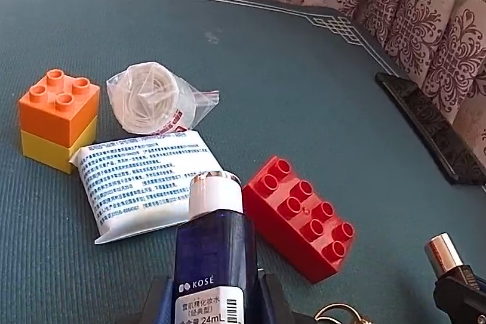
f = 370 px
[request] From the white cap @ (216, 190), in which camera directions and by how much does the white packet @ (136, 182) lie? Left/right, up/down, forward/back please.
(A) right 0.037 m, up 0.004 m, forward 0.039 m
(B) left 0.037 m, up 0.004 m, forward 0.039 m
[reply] B
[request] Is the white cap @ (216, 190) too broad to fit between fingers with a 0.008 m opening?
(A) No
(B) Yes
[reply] B
